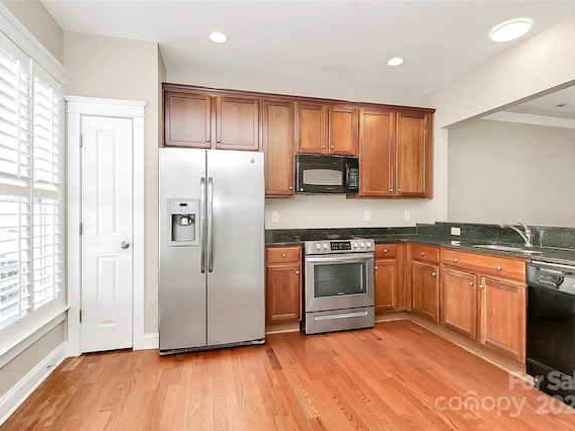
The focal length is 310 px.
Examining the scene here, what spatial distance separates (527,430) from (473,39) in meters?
2.87

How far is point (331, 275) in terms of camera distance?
319 centimetres

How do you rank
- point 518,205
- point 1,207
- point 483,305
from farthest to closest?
point 518,205 > point 483,305 > point 1,207

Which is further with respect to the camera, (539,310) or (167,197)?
(167,197)

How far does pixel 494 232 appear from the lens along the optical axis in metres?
3.13

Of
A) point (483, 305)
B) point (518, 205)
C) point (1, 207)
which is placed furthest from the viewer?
point (518, 205)

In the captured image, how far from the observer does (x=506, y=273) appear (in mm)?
2312

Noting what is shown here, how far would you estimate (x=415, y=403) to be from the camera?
1.94m

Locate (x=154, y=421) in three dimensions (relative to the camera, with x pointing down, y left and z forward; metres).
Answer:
(1.19, 0.77, 1.77)

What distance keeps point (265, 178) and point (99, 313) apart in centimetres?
196

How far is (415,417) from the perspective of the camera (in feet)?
5.92

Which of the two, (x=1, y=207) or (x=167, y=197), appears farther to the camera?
(x=167, y=197)

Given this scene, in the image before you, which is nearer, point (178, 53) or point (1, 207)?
point (1, 207)

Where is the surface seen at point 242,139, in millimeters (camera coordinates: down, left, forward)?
(-811, 477, 3248)

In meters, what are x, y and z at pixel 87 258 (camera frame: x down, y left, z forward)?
(0.36, 1.68, 2.59)

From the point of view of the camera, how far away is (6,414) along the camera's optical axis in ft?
5.97

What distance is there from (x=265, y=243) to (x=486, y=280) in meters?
1.95

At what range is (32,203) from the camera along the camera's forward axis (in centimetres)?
209

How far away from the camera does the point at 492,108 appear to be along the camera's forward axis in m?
2.96

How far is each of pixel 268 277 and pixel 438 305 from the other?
170 centimetres

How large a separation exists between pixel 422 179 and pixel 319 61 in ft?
6.33

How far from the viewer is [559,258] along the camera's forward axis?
6.72ft

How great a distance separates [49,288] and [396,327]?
3.22 meters
